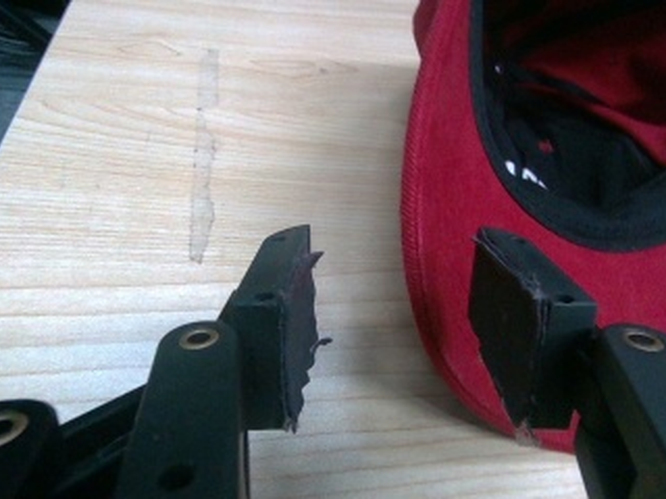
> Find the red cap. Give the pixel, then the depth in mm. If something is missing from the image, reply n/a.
(629, 271), 194 millimetres
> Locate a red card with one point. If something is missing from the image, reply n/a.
n/a
